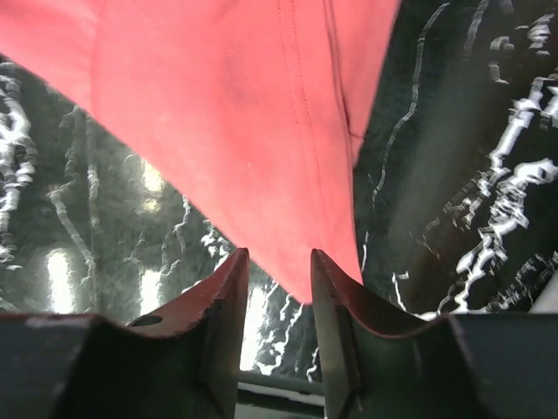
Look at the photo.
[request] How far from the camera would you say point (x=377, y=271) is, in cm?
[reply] 23.2 cm or so.
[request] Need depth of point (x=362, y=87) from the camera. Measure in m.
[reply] Depth: 0.178 m.
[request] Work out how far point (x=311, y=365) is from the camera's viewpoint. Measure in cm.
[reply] The camera is 27.6 cm from point (x=311, y=365).
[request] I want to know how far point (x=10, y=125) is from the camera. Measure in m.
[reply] It's roughly 0.196 m from the lens.
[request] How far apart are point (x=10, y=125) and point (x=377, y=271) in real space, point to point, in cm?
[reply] Roughly 24.3 cm in a straight line.
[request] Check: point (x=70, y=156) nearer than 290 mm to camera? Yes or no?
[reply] yes
